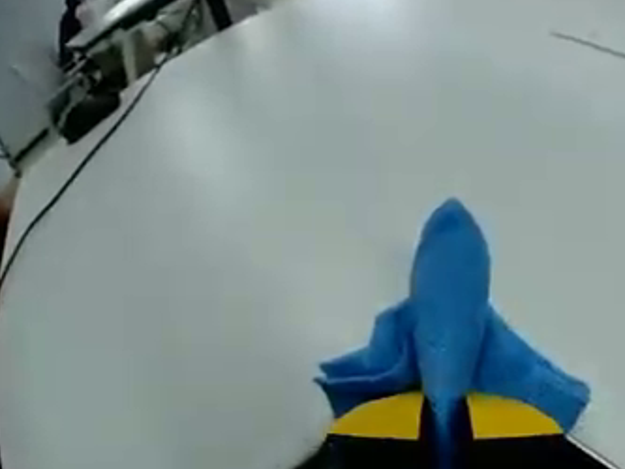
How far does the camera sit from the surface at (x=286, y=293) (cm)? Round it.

19 cm

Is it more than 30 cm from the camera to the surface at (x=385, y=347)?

Nope

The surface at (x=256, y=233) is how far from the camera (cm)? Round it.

22 cm

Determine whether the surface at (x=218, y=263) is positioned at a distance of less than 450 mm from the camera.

Yep

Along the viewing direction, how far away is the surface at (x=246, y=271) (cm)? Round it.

20 cm

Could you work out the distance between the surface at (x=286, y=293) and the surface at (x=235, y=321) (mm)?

28 mm

